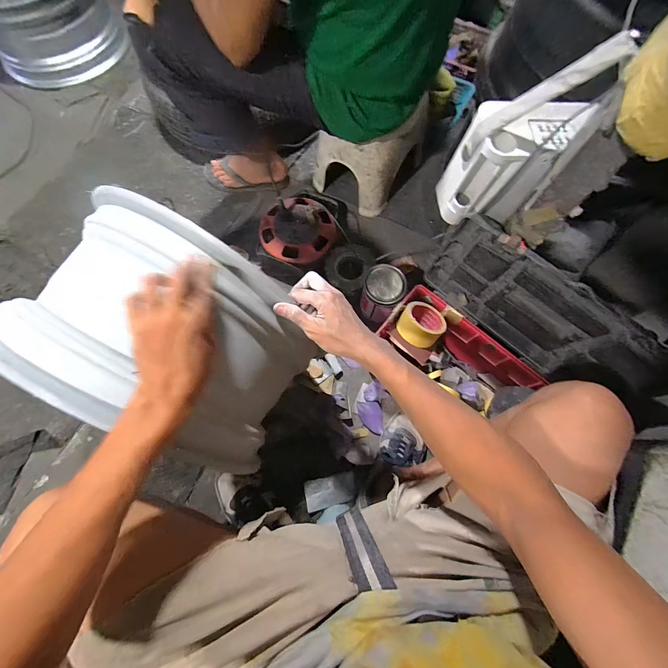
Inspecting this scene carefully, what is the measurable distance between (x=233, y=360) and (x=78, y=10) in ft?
4.787

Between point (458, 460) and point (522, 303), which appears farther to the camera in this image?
point (522, 303)

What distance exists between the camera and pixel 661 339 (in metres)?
0.712

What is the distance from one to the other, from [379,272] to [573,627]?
1.926 feet

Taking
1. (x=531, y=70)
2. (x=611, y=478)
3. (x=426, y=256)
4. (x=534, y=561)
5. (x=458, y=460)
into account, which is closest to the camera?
(x=534, y=561)

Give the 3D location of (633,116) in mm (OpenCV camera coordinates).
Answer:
(268, -195, 269)

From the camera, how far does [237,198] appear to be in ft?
2.903

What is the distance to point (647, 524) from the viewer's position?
37.7 centimetres

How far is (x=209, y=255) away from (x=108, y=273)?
21.1 cm

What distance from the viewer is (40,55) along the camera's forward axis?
3.392 ft

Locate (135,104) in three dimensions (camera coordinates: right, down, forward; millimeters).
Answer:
(-640, -739, 967)

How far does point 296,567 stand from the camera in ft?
1.195

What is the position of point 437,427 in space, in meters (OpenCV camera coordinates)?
(0.117, 0.107, 0.343)

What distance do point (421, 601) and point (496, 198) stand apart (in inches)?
21.60

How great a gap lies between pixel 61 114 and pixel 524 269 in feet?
4.591

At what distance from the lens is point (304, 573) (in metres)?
0.357

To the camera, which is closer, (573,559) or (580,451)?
(573,559)

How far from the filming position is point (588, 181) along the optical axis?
37.7cm

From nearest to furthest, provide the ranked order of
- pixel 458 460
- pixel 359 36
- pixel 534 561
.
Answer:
pixel 534 561
pixel 458 460
pixel 359 36

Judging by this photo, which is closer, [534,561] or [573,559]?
[573,559]

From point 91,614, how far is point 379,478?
0.461 m

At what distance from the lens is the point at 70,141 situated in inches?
37.35

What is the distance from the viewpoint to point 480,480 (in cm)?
31.0
